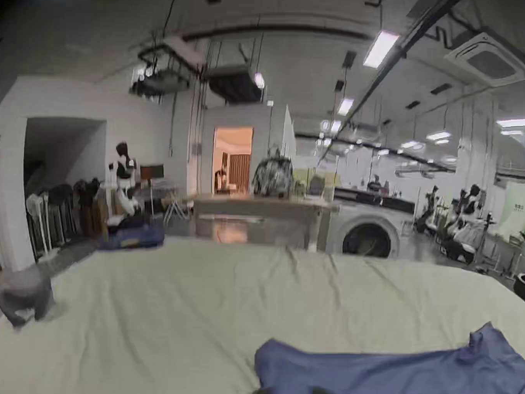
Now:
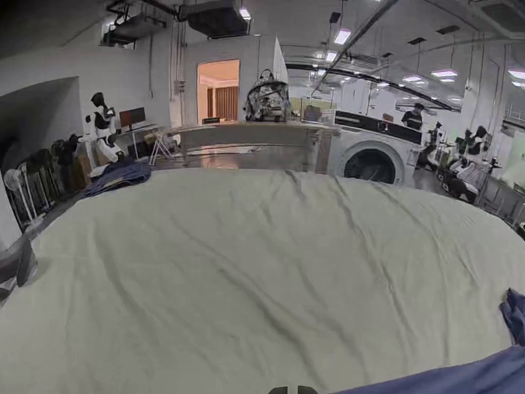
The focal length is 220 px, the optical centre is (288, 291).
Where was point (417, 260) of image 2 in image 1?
[396, 336]
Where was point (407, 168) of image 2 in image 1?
[401, 240]
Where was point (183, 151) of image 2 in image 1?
[195, 215]
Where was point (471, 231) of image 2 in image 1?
[458, 299]
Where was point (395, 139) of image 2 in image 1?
[390, 212]
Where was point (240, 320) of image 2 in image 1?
[229, 388]
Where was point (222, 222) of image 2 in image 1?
[222, 298]
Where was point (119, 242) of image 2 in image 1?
[131, 303]
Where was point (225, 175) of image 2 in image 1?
[231, 249]
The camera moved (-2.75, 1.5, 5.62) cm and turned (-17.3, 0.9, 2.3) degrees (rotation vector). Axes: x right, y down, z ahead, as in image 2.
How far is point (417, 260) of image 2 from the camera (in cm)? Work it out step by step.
In image 1: (396, 336)
Lens distortion: too large to triangulate
Estimated depth ≈ 38.1 cm
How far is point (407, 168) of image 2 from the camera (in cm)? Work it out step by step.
In image 1: (401, 240)
Lens distortion: too large to triangulate
Estimated depth ≈ 115.7 cm
